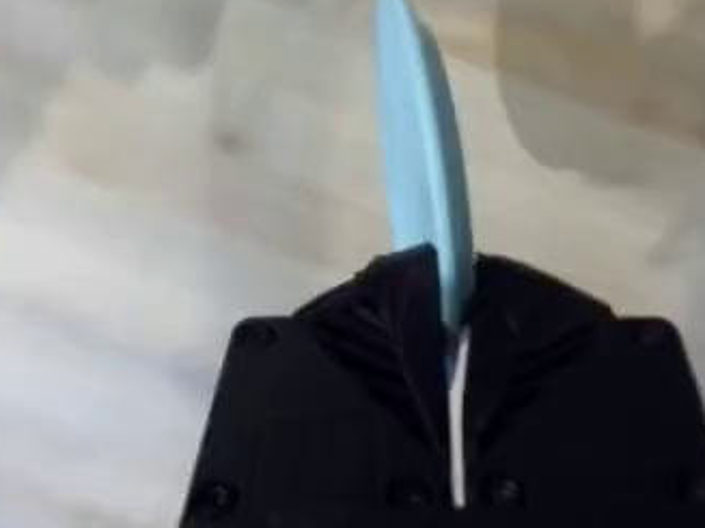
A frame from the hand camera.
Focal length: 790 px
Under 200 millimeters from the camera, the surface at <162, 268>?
nope
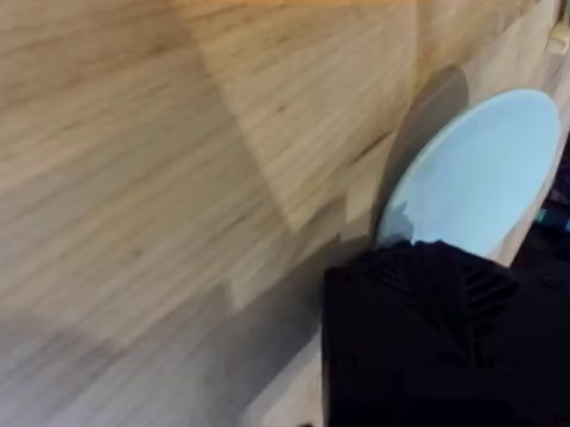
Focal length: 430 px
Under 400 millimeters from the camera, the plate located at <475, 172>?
yep
